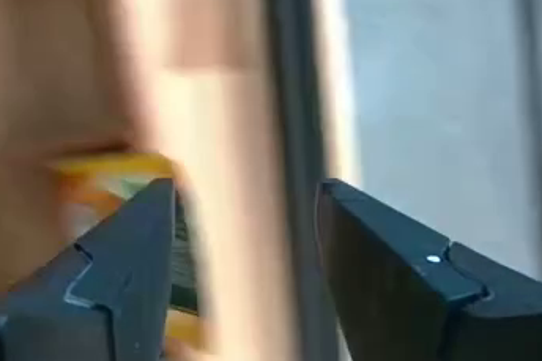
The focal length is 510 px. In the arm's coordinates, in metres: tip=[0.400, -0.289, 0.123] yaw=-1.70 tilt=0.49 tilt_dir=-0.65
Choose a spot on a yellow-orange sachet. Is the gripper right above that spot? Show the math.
Yellow-orange sachet: pixel (89, 188)
Where the gripper would land: (158, 172)
Error right in the picture ≈ -0.032 m
Error up in the picture ≈ -0.004 m
Picture right, in the arm's axes = (cos(yaw), sin(yaw)) = (cos(-1.70), sin(-1.70)) = (-0.129, -0.992)
Picture up, in the arm's axes = (-sin(yaw), cos(yaw)) = (0.992, -0.129)
Move = error right · picture right + error up · picture up = -0.032 · (-0.129, -0.992) + (-0.004) · (0.992, -0.129) = (0.000, 0.032) m
Target = tip + move = (0.400, -0.289) + (0.000, 0.032) = (0.400, -0.257) m
Length of the move = √(0.000² + 0.032²) = 0.032 m
Lined up (within 0.02 m)? 0.032 ≥ 0.02, so no
